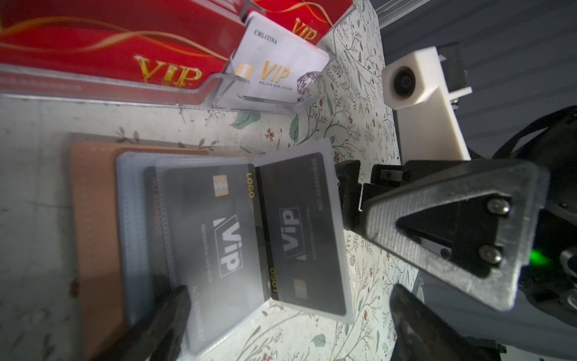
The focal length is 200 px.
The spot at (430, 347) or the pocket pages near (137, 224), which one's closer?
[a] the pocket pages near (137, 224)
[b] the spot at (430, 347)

b

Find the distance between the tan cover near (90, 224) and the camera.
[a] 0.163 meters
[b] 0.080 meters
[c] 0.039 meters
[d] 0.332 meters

b

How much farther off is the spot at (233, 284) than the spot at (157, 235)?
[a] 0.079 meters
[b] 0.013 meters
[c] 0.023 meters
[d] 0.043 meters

c

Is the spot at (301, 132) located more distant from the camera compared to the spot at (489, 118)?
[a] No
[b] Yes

a

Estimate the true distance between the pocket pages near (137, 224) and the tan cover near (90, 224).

0.015 meters

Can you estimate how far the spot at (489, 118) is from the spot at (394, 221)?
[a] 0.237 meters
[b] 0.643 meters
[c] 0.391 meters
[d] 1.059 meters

b

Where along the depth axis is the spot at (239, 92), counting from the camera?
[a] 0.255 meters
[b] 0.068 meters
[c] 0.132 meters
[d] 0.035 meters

c

